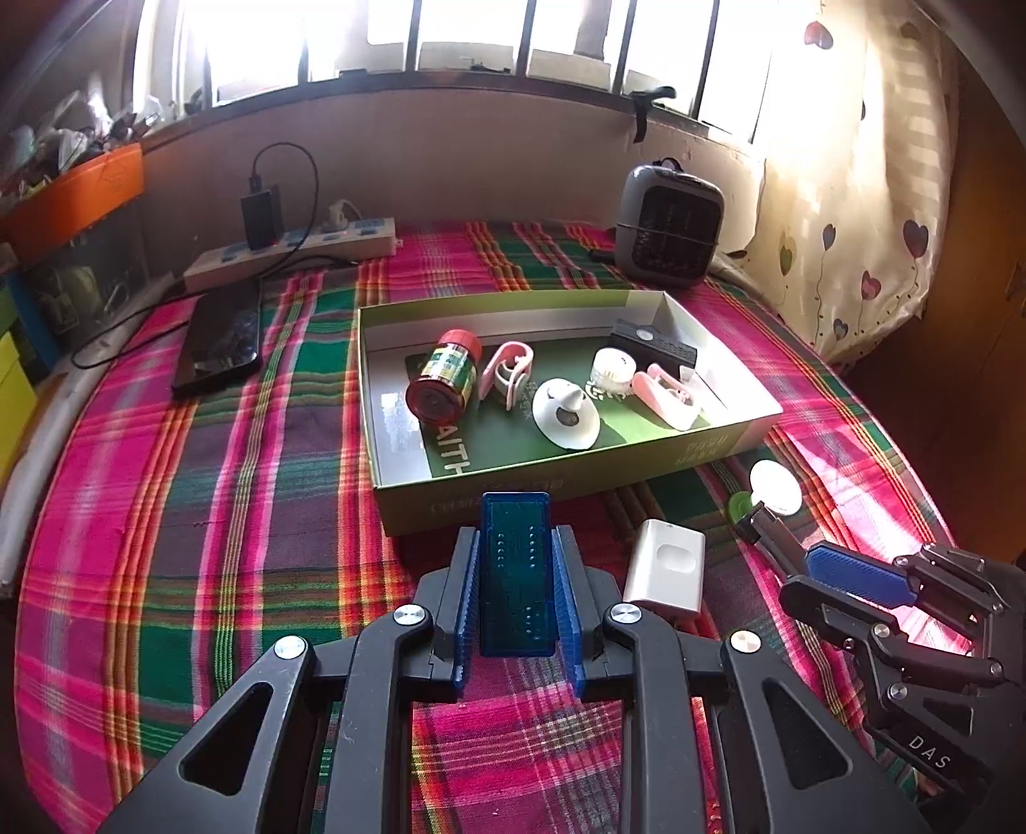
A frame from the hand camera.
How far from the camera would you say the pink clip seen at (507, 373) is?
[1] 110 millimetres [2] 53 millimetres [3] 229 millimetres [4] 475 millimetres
[3] 229 millimetres
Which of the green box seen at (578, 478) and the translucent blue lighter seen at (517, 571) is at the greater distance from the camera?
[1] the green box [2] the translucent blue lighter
[1] the green box
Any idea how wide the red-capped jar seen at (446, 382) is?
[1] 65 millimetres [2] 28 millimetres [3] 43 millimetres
[2] 28 millimetres
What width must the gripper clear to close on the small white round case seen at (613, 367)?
26 millimetres
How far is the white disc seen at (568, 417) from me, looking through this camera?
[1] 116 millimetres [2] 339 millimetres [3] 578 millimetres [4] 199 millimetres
[4] 199 millimetres
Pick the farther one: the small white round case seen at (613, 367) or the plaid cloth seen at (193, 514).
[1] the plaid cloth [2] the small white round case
[2] the small white round case
